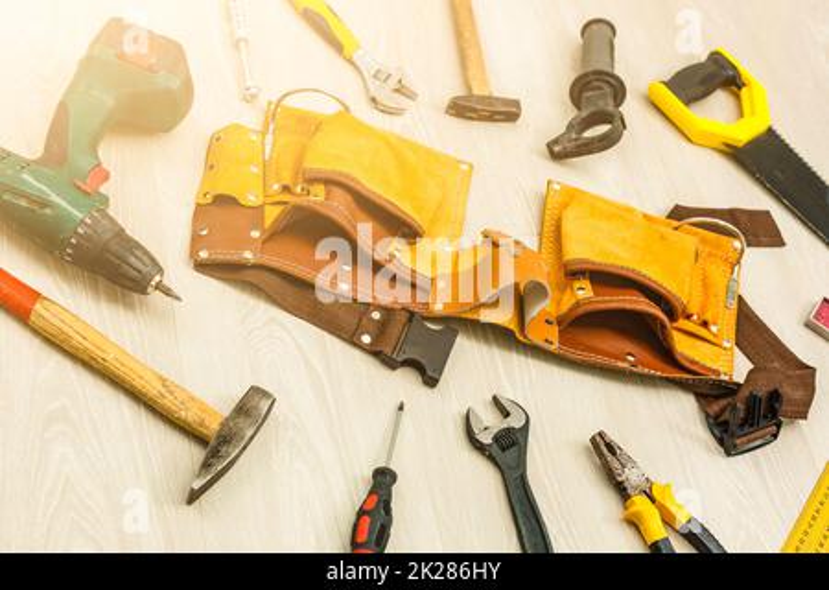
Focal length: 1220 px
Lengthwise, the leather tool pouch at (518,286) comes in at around 2 ft.
